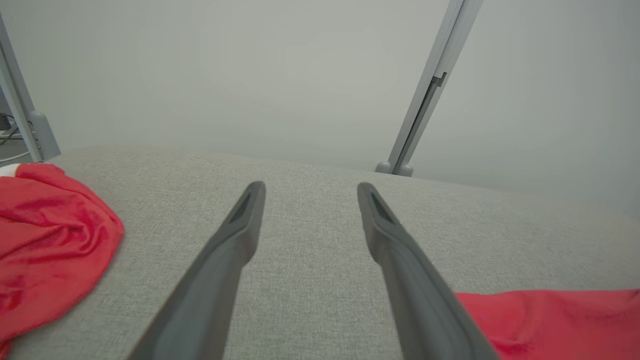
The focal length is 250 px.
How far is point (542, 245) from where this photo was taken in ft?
1.007

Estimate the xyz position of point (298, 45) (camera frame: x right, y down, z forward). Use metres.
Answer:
(-0.045, -0.282, 0.540)

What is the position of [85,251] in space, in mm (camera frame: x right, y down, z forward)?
(-189, 64, 190)

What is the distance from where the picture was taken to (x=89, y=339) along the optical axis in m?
0.150

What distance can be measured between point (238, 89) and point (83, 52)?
1.180ft

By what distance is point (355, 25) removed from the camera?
0.519 m

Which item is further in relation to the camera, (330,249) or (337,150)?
(337,150)

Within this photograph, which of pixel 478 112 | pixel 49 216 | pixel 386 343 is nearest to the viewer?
pixel 386 343

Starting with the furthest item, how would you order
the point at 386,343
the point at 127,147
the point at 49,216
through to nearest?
1. the point at 127,147
2. the point at 49,216
3. the point at 386,343

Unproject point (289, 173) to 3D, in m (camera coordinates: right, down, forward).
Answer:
(-0.043, 0.001, 0.362)

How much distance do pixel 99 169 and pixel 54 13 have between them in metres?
0.490

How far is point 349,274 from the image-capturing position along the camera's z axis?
0.223 metres

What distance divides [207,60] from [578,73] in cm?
89.8

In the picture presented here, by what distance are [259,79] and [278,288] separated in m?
0.503

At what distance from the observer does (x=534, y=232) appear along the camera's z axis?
13.07 inches

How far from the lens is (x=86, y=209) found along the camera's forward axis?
0.705 ft

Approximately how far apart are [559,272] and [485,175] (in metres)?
0.539

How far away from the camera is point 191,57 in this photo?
550mm

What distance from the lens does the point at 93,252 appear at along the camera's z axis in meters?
0.193

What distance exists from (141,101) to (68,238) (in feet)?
1.708

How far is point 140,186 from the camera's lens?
0.280 meters

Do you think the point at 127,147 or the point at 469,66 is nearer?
the point at 127,147

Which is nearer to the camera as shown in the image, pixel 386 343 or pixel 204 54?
pixel 386 343
